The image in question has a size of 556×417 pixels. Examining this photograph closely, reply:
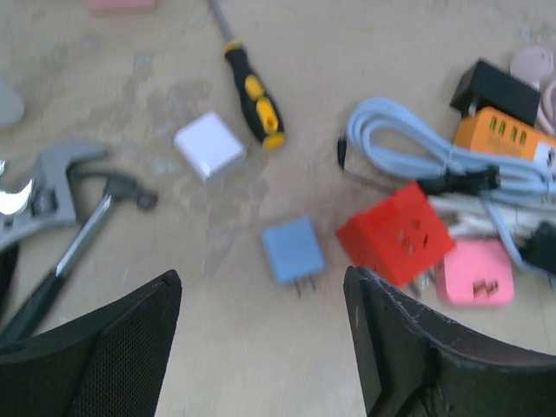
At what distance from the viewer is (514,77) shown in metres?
0.350

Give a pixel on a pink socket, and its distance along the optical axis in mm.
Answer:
(475, 272), 311 mm

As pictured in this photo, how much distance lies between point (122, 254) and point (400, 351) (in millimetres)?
249

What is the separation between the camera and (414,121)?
1.044 ft

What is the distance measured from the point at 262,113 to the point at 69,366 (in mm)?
256

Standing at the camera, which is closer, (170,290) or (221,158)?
(170,290)

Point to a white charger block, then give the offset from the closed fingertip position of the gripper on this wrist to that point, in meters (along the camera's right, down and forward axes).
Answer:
[210, 144], offset (-0.049, -0.076, 0.146)

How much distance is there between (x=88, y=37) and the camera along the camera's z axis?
0.330m

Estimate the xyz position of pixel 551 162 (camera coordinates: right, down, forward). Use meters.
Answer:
(0.244, -0.042, 0.323)

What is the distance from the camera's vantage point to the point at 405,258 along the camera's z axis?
0.854 ft

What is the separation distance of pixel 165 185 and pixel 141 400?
0.720 ft

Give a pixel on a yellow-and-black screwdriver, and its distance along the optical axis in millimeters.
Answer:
(256, 89), 313 millimeters

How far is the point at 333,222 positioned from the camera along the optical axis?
321 millimetres

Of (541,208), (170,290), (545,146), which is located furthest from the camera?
(545,146)

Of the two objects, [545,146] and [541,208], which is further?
[545,146]

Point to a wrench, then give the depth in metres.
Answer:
(10, 205), 0.269 metres

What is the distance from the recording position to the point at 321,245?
0.315m

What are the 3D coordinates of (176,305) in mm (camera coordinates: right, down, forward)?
(-39, 38, 146)

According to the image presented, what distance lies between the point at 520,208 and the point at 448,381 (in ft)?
0.965

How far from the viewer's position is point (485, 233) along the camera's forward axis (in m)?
0.312

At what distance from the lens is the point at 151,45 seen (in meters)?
0.337
